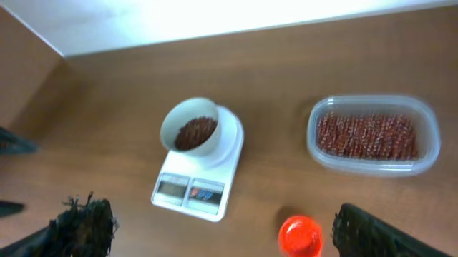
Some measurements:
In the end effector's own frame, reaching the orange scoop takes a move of 0.104 m to the right, 0.209 m down and 0.169 m forward.
